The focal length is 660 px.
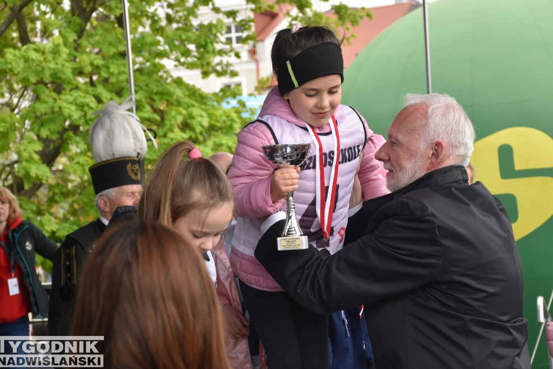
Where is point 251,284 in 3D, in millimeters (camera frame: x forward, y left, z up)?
(3148, 121, -473)

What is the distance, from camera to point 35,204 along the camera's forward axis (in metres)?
9.45

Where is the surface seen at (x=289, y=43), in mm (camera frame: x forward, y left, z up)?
(3209, -64, 680)

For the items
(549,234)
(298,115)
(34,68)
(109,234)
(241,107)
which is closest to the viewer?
(109,234)

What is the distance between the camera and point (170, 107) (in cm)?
971

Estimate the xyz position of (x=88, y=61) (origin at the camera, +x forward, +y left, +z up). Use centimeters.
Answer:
(917, 260, 170)

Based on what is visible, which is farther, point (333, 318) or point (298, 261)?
point (333, 318)

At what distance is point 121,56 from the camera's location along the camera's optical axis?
989cm

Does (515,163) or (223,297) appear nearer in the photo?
(223,297)

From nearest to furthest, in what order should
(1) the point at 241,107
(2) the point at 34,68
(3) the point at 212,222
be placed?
(3) the point at 212,222
(2) the point at 34,68
(1) the point at 241,107

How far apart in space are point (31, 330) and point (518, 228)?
6097 millimetres

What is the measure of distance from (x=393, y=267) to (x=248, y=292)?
2.57 feet

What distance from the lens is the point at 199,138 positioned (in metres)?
9.83

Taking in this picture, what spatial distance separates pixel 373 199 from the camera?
300 cm

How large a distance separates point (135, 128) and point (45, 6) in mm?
7158

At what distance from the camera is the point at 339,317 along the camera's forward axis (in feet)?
11.6

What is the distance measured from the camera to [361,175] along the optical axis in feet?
11.7

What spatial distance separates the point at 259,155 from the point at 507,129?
383 centimetres

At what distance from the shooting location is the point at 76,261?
4011 mm

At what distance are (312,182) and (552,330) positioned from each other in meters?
1.27

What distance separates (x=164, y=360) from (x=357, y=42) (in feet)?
59.7

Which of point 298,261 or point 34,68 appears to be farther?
point 34,68

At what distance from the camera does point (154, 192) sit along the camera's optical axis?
261 centimetres
